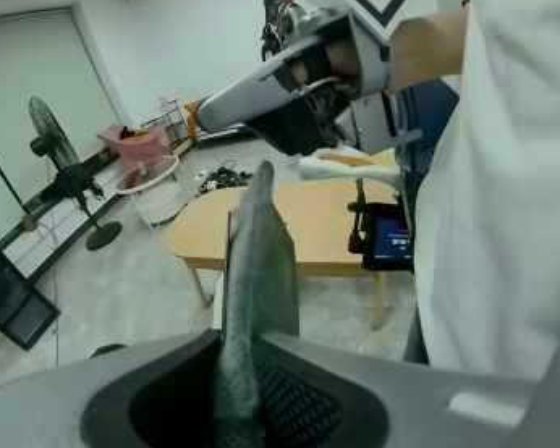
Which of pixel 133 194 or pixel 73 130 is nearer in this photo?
pixel 133 194

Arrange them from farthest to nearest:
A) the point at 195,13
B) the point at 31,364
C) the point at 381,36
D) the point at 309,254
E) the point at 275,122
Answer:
the point at 195,13 → the point at 31,364 → the point at 309,254 → the point at 275,122 → the point at 381,36

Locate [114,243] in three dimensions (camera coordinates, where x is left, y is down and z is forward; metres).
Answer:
(1.535, 0.203, 1.945)

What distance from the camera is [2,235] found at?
4.812 feet

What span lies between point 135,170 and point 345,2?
2.430 meters

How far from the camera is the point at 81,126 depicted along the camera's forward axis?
2321 mm

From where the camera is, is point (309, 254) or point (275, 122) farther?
point (309, 254)

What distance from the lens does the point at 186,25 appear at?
9.147 ft

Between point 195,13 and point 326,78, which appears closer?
point 326,78

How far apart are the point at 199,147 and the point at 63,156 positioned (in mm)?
2190

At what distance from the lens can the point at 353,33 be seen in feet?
0.492

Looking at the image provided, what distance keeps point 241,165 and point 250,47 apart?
1.908 m

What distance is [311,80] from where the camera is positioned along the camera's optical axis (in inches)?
7.14

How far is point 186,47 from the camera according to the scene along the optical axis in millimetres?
3005

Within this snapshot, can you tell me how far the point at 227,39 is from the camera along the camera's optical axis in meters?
2.941

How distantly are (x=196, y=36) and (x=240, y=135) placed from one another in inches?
66.02

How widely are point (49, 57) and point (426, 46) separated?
12.163 feet

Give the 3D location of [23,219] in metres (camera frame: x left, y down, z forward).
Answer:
(2.571, -0.010, 1.644)

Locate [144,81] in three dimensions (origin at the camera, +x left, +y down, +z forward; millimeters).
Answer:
(2027, -2247, 3051)

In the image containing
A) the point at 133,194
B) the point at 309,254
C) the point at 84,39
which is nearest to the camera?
the point at 309,254

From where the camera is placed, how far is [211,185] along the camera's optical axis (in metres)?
2.060

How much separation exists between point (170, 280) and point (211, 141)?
277.5 cm

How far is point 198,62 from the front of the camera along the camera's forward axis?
124.37 inches
